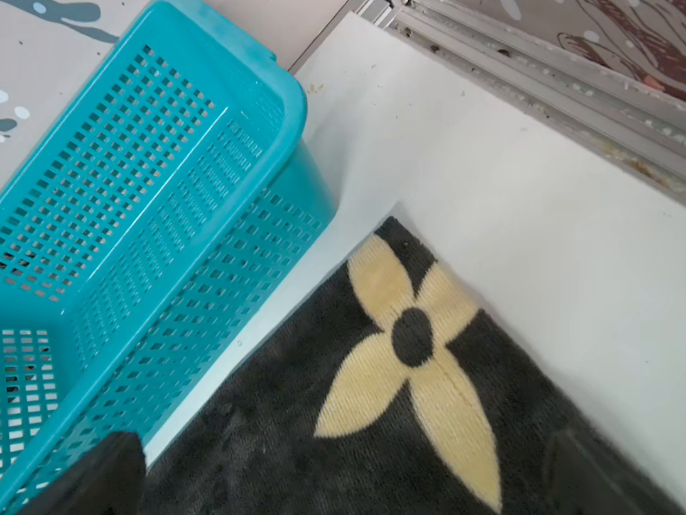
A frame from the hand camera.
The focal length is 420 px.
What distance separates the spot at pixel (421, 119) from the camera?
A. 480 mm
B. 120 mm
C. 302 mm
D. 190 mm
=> C
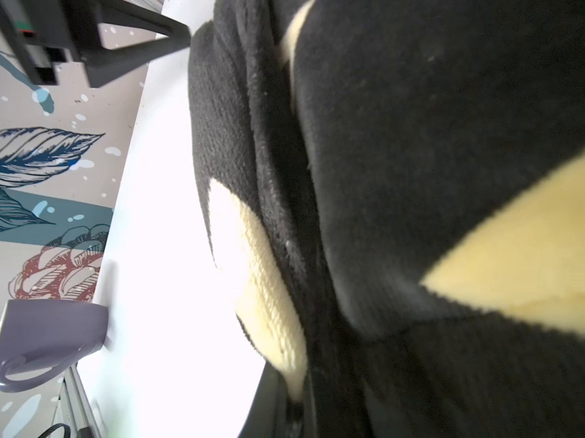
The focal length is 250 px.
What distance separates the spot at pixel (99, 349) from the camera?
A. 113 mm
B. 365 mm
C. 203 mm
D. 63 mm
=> B
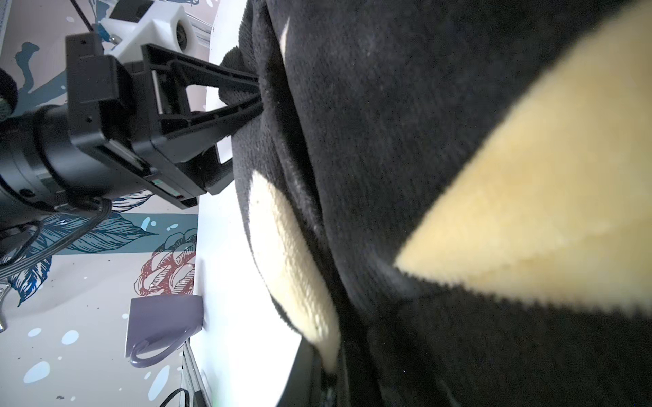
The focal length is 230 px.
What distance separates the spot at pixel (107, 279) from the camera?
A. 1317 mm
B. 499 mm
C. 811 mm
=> B
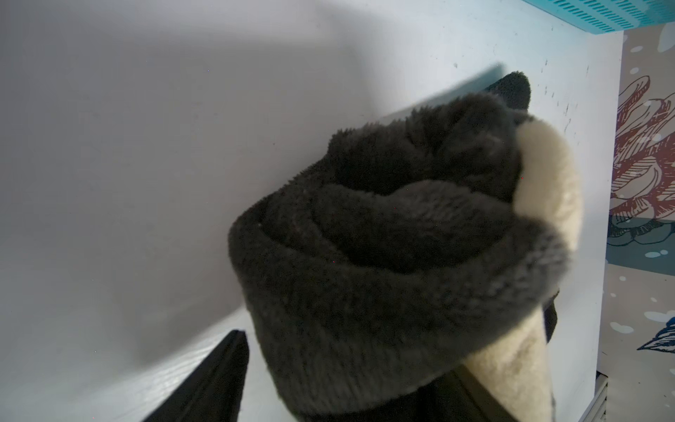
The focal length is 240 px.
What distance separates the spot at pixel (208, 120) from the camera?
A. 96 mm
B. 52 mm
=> A
